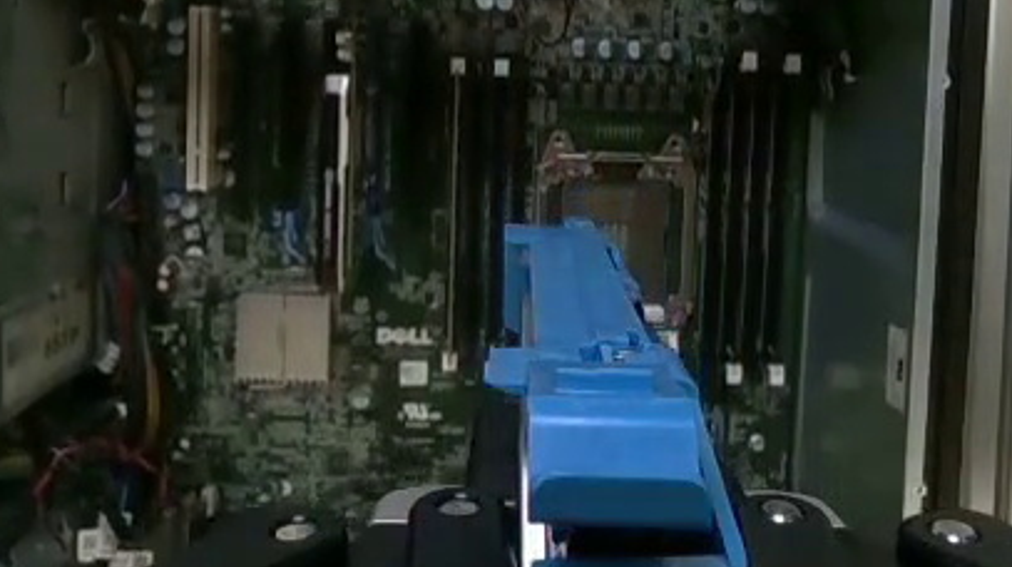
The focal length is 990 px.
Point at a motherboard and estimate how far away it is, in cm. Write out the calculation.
Position in the image: (418, 147)
Endpoints: (152, 222), (780, 179)
Apparent size = √((780 - 152)² + (222 - 179)²) = 629 px
Physical size ≈ 30.1 cm
Distance from the camera = focal length · physical size / apparent size = 990 · 30.1 / 629 = 47.4 cm
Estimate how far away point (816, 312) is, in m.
0.47
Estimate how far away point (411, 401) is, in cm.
48.0
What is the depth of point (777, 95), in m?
0.47
